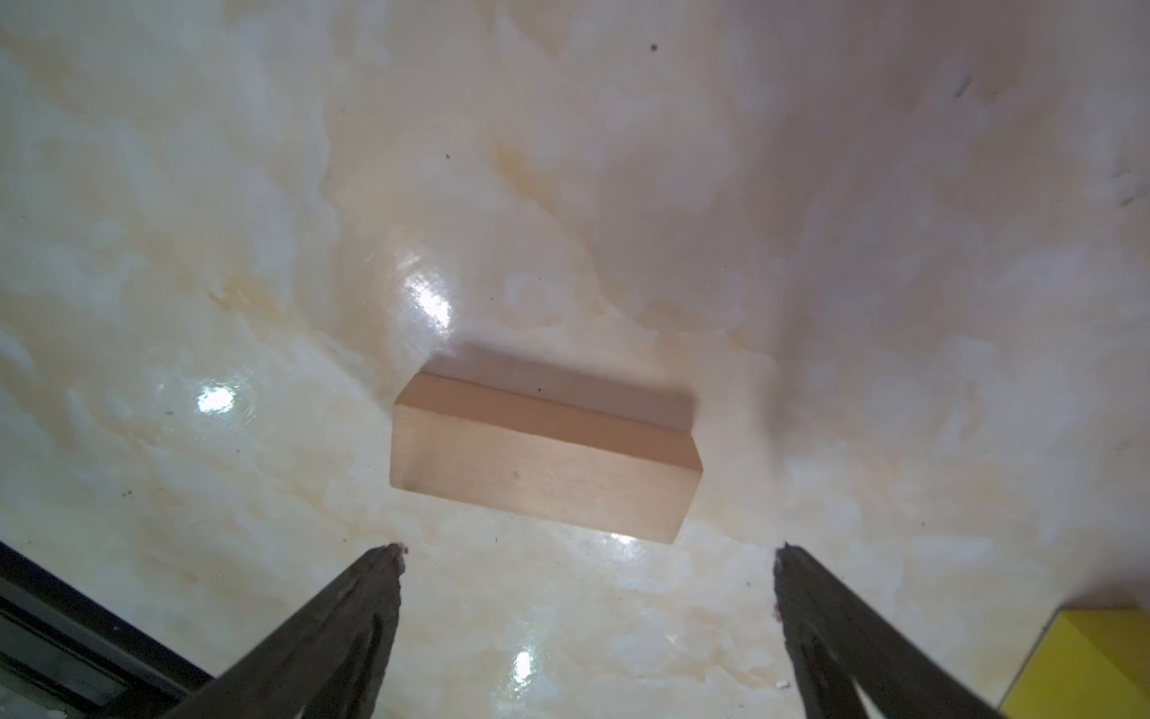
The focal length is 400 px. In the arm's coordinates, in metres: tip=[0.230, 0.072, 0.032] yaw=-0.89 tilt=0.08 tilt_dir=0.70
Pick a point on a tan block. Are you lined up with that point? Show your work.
Tan block: at (547, 461)
Spot straight below the gripper: (579, 538)
Gap right in the picture ≈ -0.007 m
Gap up in the picture ≈ 0.023 m
Picture right, in the arm's axes = (cos(yaw), sin(yaw)) = (cos(-0.89), sin(-0.89)) = (0.629, -0.777)
Picture up, in the arm's axes = (-sin(yaw), cos(yaw)) = (0.777, 0.629)
Move = gap right × picture right + gap up × picture up = -0.007 × (0.629, -0.777) + 0.023 × (0.777, 0.629) = (0.013, 0.020) m
New position = tip + move = (0.230, 0.072) + (0.013, 0.020) = (0.243, 0.092) m
Distance to move = √(0.013² + 0.020²) = 0.024 m
Lined up (within 0.02 m)? 0.024 ≥ 0.02, so no
